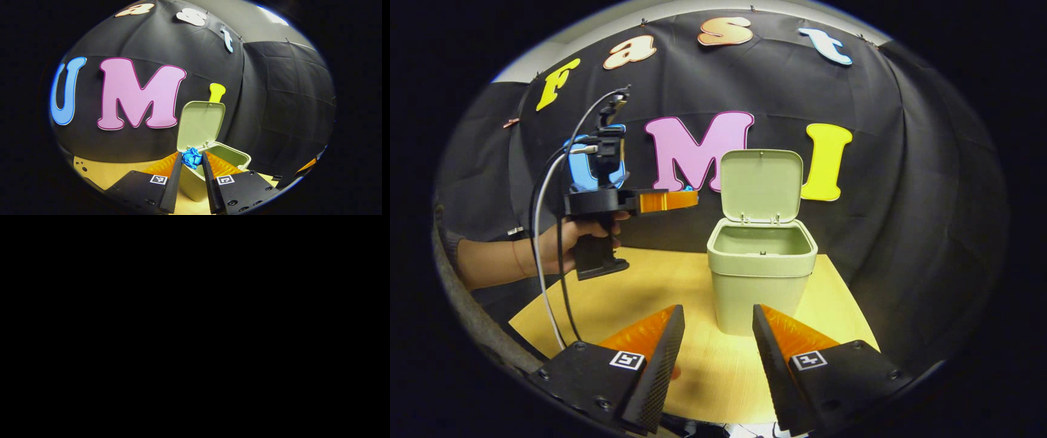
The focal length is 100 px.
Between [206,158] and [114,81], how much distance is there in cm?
36.7

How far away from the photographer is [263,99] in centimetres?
68.2

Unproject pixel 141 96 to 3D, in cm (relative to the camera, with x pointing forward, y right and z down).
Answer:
(32.2, -19.2, -6.0)

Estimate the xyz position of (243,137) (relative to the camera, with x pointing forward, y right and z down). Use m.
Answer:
(0.755, 0.477, 0.287)

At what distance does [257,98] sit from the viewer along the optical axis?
2.386 feet

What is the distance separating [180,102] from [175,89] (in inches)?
2.86

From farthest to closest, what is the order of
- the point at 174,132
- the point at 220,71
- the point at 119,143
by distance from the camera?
1. the point at 220,71
2. the point at 174,132
3. the point at 119,143

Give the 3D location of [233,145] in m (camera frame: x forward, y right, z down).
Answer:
(0.800, 0.402, 0.392)

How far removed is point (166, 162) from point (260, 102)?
35.57 inches

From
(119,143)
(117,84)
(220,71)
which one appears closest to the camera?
(117,84)

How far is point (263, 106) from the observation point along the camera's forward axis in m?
0.680

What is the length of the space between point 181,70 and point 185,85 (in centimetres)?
8.4

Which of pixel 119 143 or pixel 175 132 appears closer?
pixel 119 143

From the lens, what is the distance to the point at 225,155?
330 millimetres

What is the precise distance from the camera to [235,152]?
293 mm

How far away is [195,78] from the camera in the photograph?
1.512ft

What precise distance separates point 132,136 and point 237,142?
0.848 metres

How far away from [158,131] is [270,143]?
850 mm

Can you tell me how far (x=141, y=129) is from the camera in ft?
1.181

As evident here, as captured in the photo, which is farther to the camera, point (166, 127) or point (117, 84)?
point (166, 127)

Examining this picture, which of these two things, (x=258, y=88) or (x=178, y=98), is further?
(x=258, y=88)

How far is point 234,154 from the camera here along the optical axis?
0.296 metres

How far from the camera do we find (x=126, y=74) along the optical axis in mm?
262
